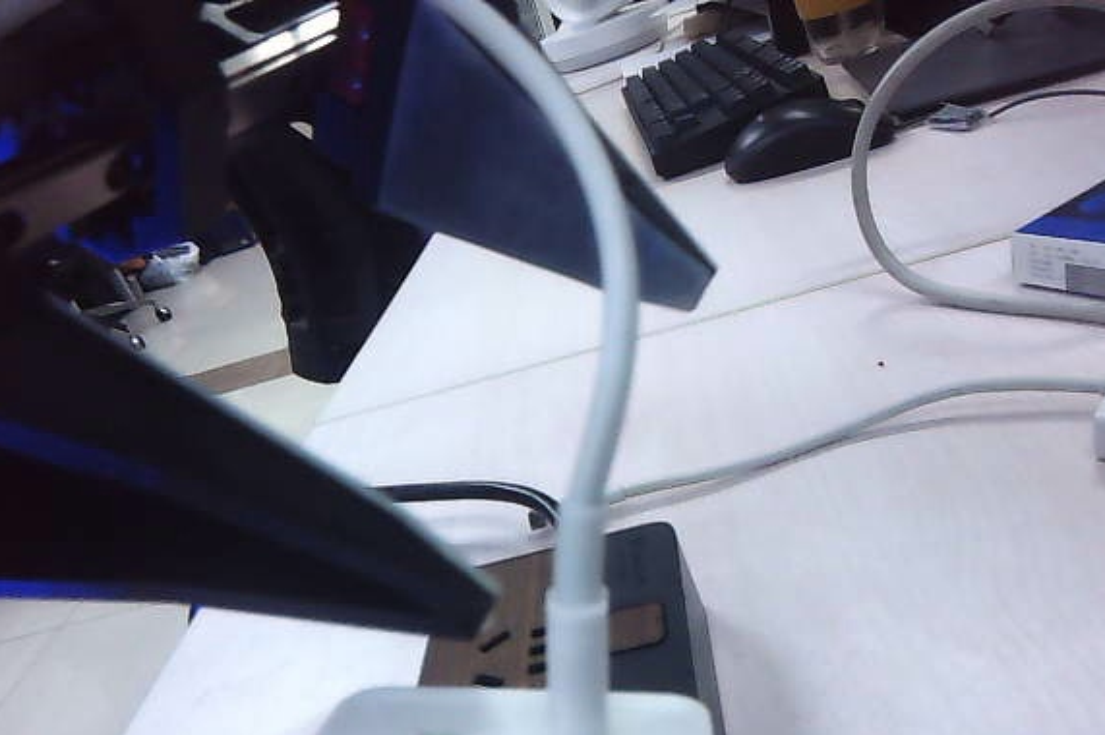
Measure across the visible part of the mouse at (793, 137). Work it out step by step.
Actual size ≈ 4.6 cm
Edge pixels: (785, 104), (802, 169)
Size in pixels = √((802 − 785)² + (169 − 104)²) = 67 px
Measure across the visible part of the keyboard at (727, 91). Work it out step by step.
Actual size ≈ 13.1 cm
Edge pixels: (642, 135), (794, 58)
Size in pixels = √((794 − 642)² + (135 − 58)²) = 170 px
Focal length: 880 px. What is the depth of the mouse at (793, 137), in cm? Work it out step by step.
Depth = focal length × actual size ÷ size in pixels = 880 × 4.6 ÷ 67 = 60.4 cm
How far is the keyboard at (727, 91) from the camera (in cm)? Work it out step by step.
Depth = focal length × actual size ÷ size in pixels = 880 × 13.1 ÷ 170 = 67.8 cm
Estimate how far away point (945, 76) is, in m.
0.635
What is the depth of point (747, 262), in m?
0.484
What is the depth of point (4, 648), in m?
1.837
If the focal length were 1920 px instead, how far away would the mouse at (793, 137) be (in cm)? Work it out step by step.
Depth = focal length × actual size ÷ size in pixels = 1920 × 4.6 ÷ 67 = 131.8 cm
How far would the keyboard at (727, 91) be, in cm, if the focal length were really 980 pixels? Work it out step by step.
Depth = focal length × actual size ÷ size in pixels = 980 × 13.1 ÷ 170 = 75.5 cm
